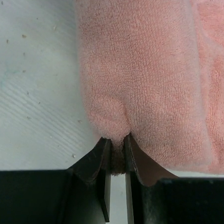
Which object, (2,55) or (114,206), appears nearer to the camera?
(2,55)

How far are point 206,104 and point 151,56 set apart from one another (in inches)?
3.45

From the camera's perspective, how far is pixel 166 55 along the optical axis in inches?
4.79

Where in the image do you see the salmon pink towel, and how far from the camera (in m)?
(155,77), 0.123 m

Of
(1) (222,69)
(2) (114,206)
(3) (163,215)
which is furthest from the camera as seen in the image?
(2) (114,206)

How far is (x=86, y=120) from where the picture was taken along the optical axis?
195 mm

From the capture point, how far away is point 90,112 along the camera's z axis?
0.13 meters

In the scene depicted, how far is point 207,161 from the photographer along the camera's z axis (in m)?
0.14

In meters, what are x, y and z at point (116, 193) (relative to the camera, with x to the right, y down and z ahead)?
(0.005, 0.087, 0.206)

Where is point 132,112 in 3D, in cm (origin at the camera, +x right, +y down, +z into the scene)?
(1.4, 0.1, 12.8)

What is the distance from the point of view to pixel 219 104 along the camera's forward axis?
6.93 inches

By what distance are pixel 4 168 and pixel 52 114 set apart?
0.239 ft

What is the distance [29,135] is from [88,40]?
115 millimetres

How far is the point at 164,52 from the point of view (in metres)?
0.12

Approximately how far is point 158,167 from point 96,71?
0.247 ft

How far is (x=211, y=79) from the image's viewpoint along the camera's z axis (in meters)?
0.17

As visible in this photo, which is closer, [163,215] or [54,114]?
[163,215]

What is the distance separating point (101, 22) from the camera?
123mm
